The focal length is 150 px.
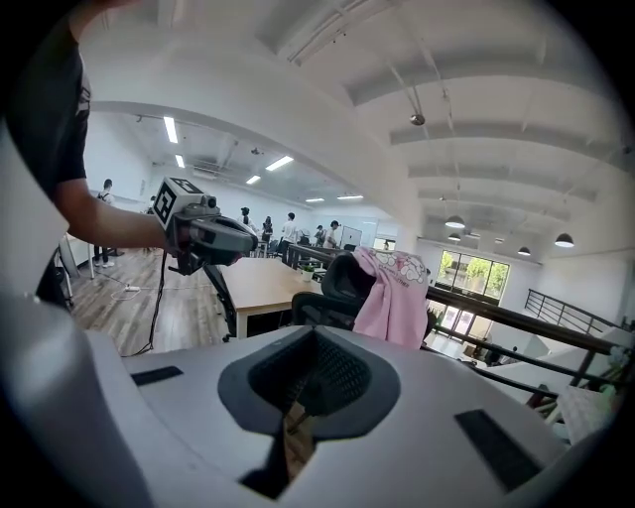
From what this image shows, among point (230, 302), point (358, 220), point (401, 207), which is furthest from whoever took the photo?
point (358, 220)

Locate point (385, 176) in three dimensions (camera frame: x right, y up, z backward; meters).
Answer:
(1.675, 1.871, -3.209)

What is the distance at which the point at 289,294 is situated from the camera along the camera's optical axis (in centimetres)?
106.6

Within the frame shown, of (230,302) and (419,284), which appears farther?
(230,302)

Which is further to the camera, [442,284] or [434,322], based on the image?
[442,284]

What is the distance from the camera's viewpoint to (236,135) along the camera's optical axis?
136.8 centimetres

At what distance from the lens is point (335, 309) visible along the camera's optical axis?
44.4cm

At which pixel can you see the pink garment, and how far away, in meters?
[394,295], 0.278 meters

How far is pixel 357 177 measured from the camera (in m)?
2.62

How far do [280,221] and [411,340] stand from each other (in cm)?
670.3

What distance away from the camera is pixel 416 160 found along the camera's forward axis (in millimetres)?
3236

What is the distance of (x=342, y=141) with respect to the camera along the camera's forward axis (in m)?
2.18

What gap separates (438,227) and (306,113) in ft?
23.57

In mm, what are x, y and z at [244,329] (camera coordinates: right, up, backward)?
(-430, -460, -788)

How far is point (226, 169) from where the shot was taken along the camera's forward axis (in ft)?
16.45

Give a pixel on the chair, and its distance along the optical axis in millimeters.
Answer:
(338, 289), 475 millimeters

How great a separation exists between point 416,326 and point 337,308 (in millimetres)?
229

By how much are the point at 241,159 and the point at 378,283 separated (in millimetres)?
6089

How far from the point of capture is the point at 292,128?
5.234ft
